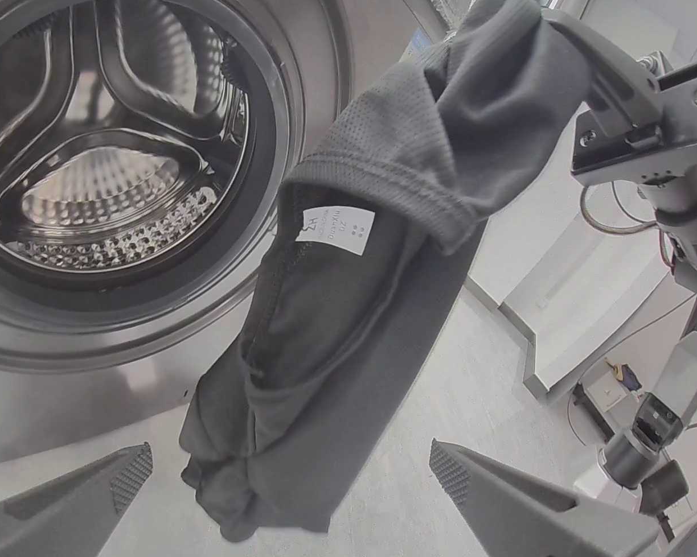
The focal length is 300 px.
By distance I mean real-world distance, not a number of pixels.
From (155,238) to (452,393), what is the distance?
3.796 feet

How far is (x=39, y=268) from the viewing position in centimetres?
20.3

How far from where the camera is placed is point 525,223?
2.067 m

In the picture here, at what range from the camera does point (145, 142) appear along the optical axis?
40.2 cm

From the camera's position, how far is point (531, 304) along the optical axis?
2352mm

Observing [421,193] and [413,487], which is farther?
[413,487]

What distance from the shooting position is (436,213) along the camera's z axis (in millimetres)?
78

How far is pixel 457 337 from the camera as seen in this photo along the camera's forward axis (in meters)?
1.586

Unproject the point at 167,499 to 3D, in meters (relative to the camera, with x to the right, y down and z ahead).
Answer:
(-0.288, 0.375, 0.355)

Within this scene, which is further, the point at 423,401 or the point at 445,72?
the point at 423,401

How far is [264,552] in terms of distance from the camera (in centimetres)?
37.8

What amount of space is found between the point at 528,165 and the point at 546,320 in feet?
8.924

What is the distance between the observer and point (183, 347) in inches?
14.45

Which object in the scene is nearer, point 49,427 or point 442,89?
point 442,89

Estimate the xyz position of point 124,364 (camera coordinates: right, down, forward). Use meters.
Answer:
(-0.278, 0.107, 0.294)

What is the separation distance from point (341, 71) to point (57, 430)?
58.9cm

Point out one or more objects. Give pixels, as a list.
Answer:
- garment [353, 317]

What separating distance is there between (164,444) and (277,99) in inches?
22.54
